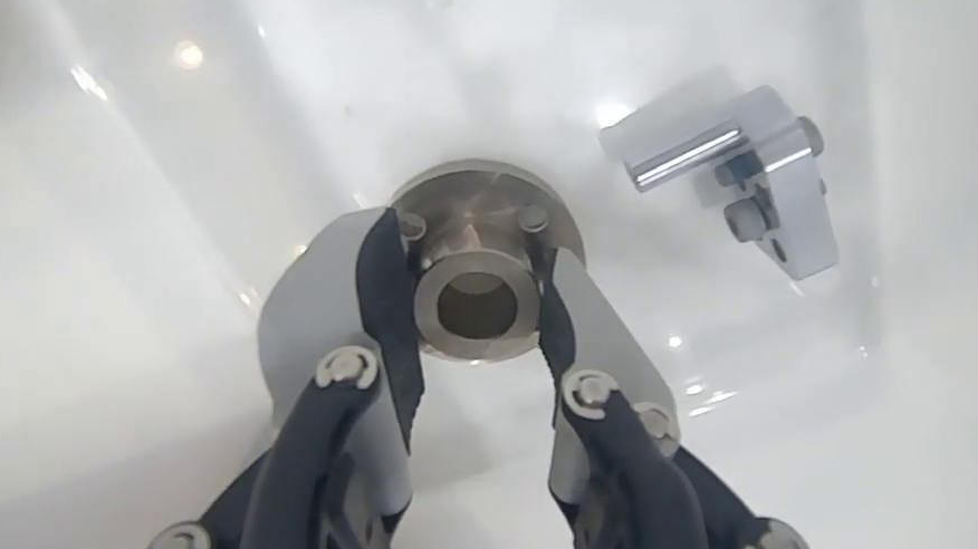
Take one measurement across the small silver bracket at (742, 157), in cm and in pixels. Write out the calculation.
Actual size ~ 3.2 cm
Endpoints: (715, 204), (778, 96)
Size in pixels = sqrt((778 - 715)**2 + (204 - 96)**2) = 125 px
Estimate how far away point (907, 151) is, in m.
0.133
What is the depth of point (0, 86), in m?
0.122
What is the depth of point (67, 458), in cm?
17.8
